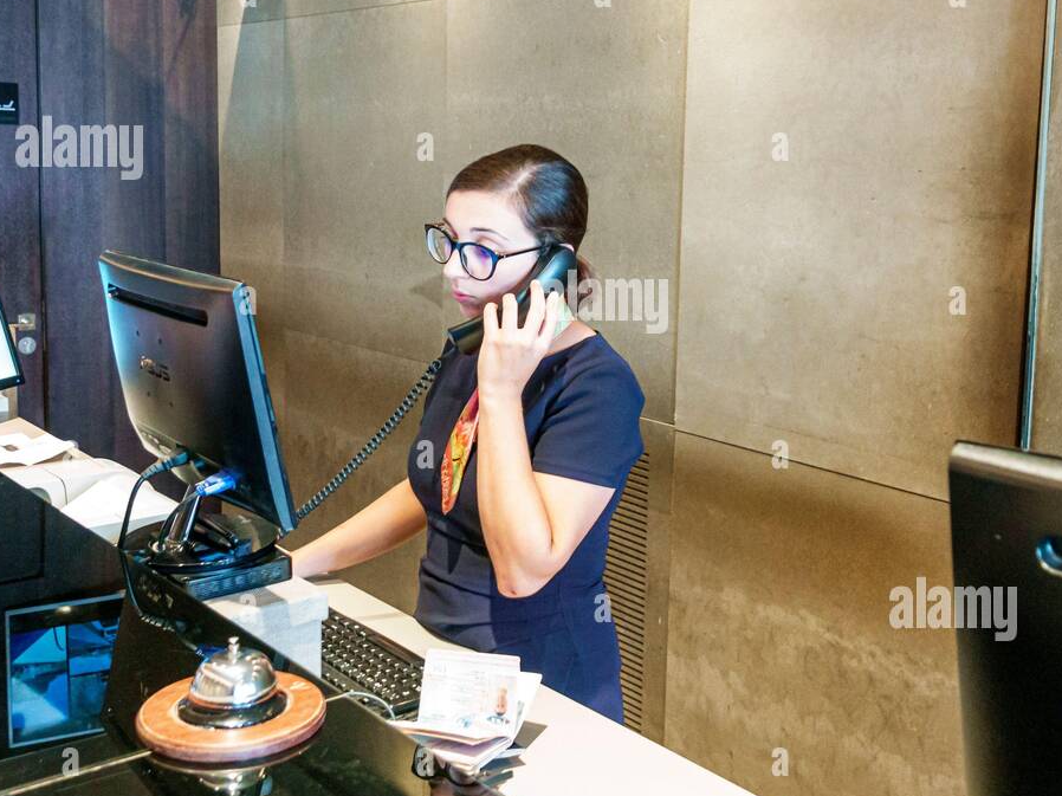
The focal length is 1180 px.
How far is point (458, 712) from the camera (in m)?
1.396
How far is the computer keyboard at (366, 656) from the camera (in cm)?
176.6
